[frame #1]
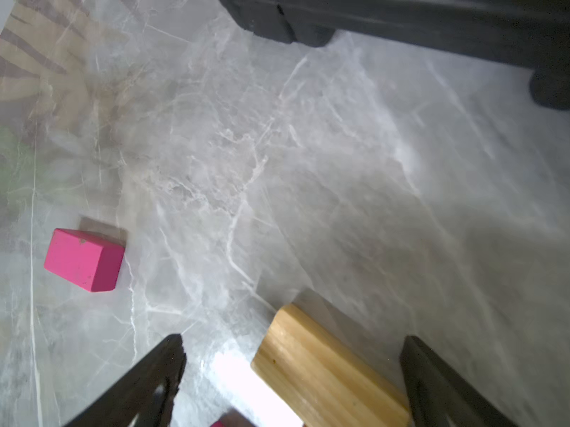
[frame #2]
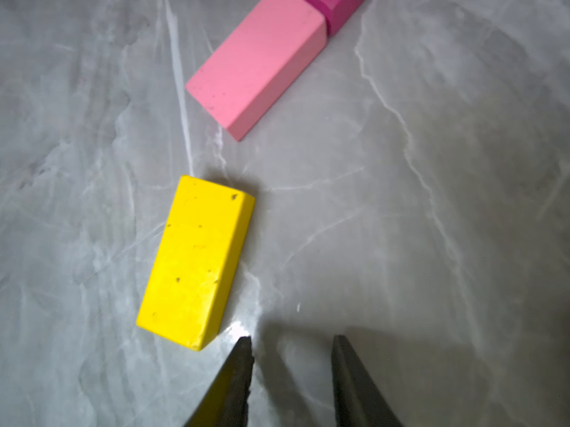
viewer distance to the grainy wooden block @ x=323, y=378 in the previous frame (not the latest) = 3.7 inches.
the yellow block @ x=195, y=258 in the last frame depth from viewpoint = 3.8 inches.
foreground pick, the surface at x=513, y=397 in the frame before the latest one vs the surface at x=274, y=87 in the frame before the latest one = The surface at x=513, y=397 in the frame before the latest one.
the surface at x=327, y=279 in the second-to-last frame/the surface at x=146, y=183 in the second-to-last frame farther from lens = The surface at x=146, y=183 in the second-to-last frame.
